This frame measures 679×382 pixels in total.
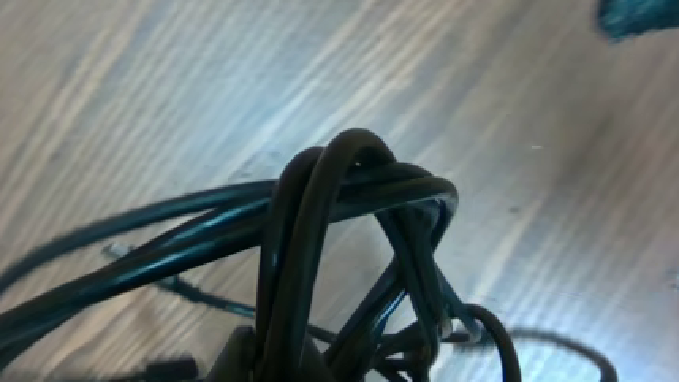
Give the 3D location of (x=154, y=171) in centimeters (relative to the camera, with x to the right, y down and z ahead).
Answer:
(-11.7, -1.2, 31.4)

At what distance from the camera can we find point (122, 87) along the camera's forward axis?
0.313m

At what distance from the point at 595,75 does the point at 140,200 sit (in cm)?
29.8

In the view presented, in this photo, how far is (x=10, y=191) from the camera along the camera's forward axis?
30.5cm

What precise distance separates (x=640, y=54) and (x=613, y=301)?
156 mm

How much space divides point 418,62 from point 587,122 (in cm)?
11.2

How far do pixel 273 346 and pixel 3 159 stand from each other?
0.309 m

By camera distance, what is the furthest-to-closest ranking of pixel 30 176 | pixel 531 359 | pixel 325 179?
1. pixel 531 359
2. pixel 30 176
3. pixel 325 179

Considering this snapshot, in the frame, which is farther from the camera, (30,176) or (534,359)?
(534,359)

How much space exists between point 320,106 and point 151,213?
0.413 feet

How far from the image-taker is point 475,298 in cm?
33.2

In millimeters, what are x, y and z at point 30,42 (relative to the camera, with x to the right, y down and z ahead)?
(-199, -96, 307)

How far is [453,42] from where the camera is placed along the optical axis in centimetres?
33.2

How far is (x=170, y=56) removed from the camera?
31.6cm

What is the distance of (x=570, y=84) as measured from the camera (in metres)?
0.339

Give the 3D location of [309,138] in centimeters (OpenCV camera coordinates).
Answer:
(-2.0, -3.3, 32.3)

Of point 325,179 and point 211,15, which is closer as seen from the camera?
point 325,179

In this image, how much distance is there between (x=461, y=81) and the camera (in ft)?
1.091

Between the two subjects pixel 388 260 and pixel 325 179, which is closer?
pixel 325 179

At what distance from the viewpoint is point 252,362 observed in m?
0.078

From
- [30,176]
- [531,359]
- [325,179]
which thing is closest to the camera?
[325,179]

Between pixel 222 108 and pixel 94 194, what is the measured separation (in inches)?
3.84

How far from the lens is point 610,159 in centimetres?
34.0
